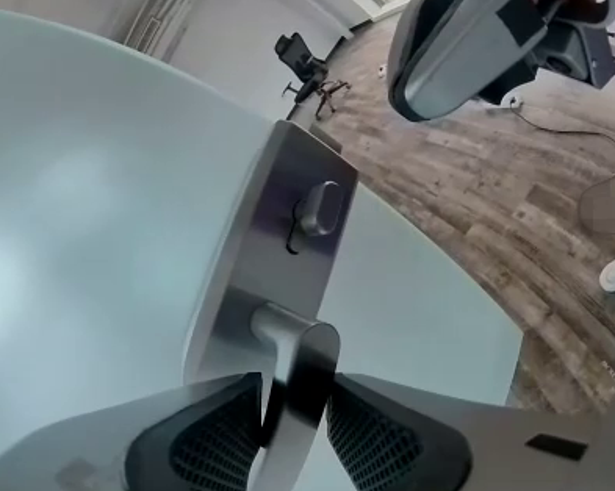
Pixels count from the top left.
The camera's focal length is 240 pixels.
- If you measured straight from the surface at (284, 132) to the brushed-metal lever handle at (290, 391) with a ruler, what would you get?
Options: 0.49m | 0.25m | 0.13m | 0.07m
- 0.13m
- What is the depth value of the brushed-metal lever handle at (290, 391)?
Options: 0.08m | 0.02m | 0.17m | 0.04m
- 0.08m
- Is the surface at (340, 172) or is the surface at (280, 74) the farther one from the camera?
Options: the surface at (340, 172) | the surface at (280, 74)
- the surface at (280, 74)
